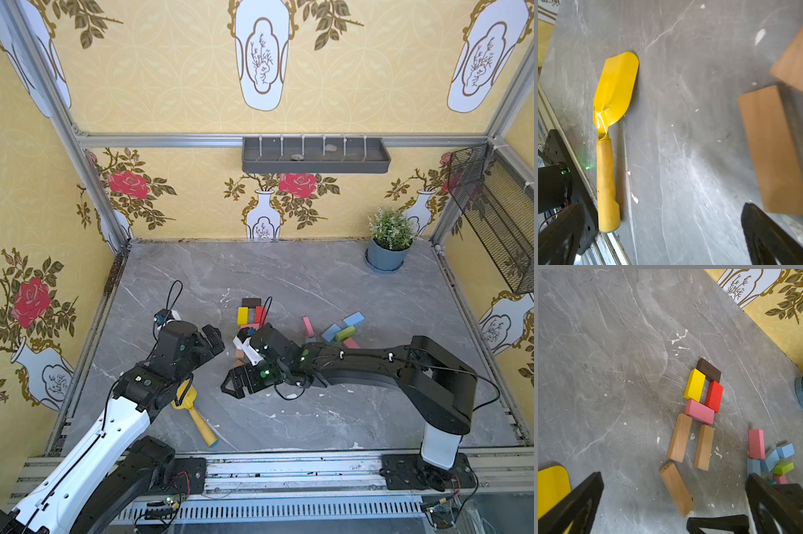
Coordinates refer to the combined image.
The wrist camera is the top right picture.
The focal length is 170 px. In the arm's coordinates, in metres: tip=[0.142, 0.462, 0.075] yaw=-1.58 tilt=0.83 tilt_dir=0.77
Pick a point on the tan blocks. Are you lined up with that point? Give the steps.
Tan blocks: at (774, 147)
Where the gripper would land if lowered vertically: (704, 186)
Gap right in the picture ~ 0.052 m
Gap up in the picture ~ 0.033 m
Picture right, in the arm's axes = (cos(yaw), sin(yaw)) = (cos(-1.58), sin(-1.58)) = (-0.009, -1.000)
Picture up, in the arm's axes = (-sin(yaw), cos(yaw)) = (1.000, -0.009)
Move = gap right * picture right + gap up * picture up = 0.052 * (-0.009, -1.000) + 0.033 * (1.000, -0.009) = (0.033, -0.052) m
New position = tip + move = (0.142, 0.462) + (0.033, -0.052) = (0.175, 0.410) m
Length of the move = sqrt(0.033**2 + (-0.052)**2) = 0.062 m
Lined up (within 0.02 m)? 0.062 >= 0.02, so no
